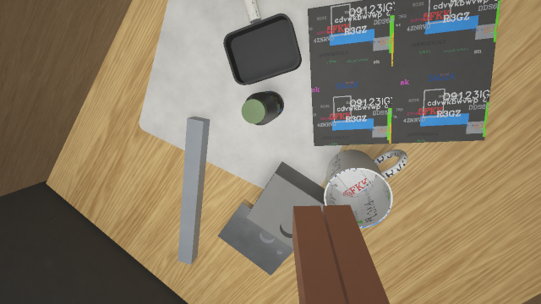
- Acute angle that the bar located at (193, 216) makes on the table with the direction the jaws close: 79°
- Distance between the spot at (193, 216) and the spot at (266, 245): 14.2 centimetres
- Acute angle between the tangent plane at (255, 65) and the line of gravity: 90°
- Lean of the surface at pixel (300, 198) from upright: 90°
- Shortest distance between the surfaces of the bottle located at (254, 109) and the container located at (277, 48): 1.7 centimetres
